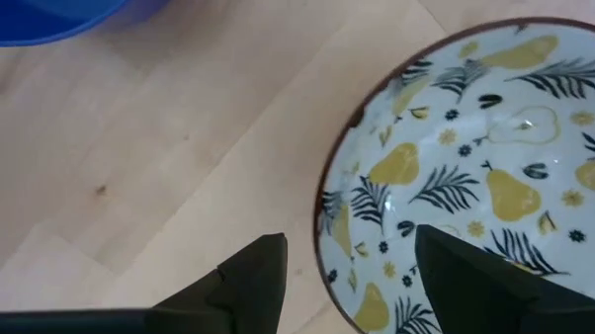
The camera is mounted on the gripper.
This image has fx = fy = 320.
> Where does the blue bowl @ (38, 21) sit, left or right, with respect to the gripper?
left
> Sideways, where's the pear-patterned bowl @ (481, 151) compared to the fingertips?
right by 58 millimeters
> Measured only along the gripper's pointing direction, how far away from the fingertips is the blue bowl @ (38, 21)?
37 millimeters
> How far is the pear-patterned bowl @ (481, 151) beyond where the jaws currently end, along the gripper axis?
33 millimeters
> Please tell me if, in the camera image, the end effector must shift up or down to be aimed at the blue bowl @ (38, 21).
up
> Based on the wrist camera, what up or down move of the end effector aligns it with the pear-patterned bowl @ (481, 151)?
up by 21 millimeters
